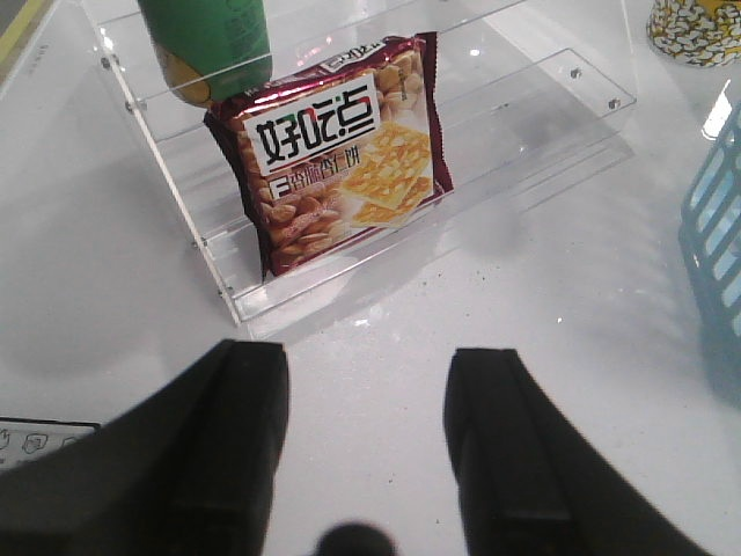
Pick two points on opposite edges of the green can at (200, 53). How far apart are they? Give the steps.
Physical size ≈ 6.1 cm
Edges: (156, 53), (269, 53)
Size in pixels = 269 - 156 = 113 px
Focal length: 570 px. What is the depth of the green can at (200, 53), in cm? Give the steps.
Depth = focal length * physical size / size in pixels = 570 * 6.1 / 113 = 30.8 cm
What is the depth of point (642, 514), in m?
0.070
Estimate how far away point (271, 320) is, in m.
0.372
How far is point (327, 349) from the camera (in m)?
0.361
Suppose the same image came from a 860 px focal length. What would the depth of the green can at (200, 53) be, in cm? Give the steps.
Depth = focal length * physical size / size in pixels = 860 * 6.1 / 113 = 46.4 cm
